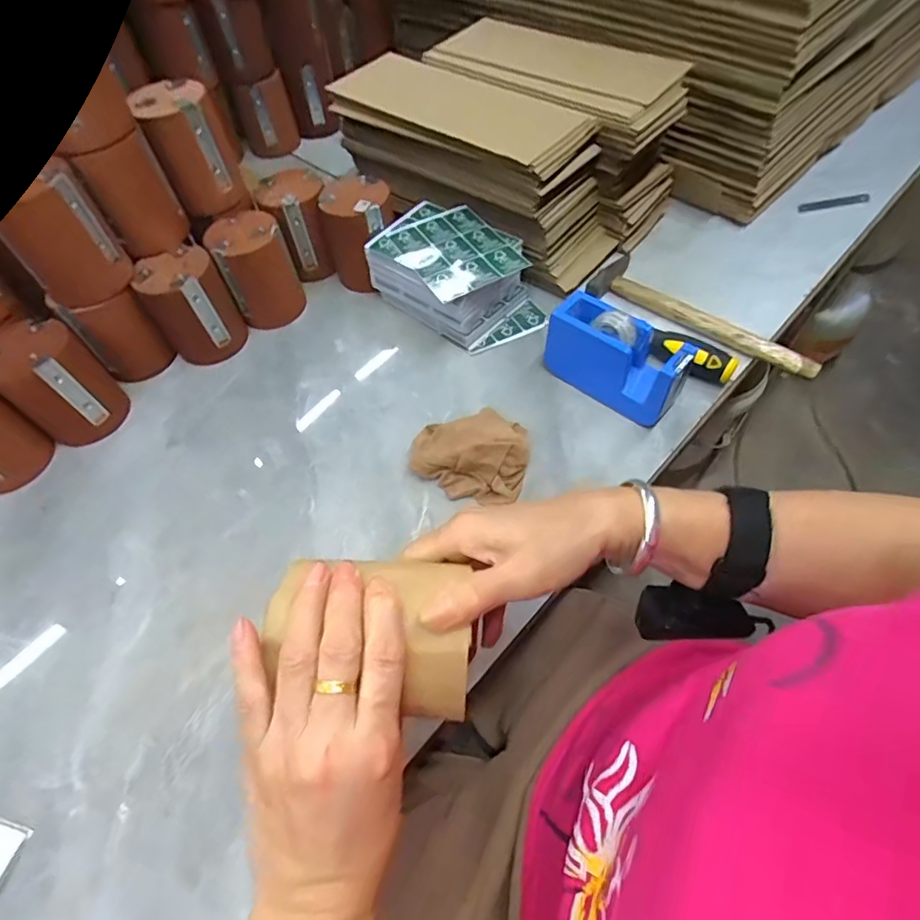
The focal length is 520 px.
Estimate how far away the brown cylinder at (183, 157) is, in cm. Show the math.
Edges: (158, 81), (230, 213)
True size across the line of sight ≈ 15.6 cm
Apparent size = √((230 − 158)² + (213 − 81)²) = 150 px
Depth = focal length × true size / apparent size = 520 × 15.6 / 150 = 54.1 cm
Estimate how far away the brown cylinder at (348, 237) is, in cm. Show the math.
Edges: (350, 174), (366, 293)
True size across the line of sight ≈ 13.9 cm
Apparent size = √((366 − 350)² + (293 − 174)²) = 120 px
Depth = focal length × true size / apparent size = 520 × 13.9 / 120 = 60.2 cm
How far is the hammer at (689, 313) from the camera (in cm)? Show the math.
Edges: (594, 274), (821, 366)
True size across the line of sight ≈ 26.6 cm
Apparent size = √((821 − 594)² + (366 − 274)²) = 245 px
Depth = focal length × true size / apparent size = 520 × 26.6 / 245 = 56.5 cm
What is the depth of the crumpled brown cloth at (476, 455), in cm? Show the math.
Edges: (408, 455), (530, 455)
True size across the line of sight ≈ 11.0 cm
Apparent size = 530 − 408 = 122 px
Depth = focal length × true size / apparent size = 520 × 11.0 / 122 = 46.9 cm
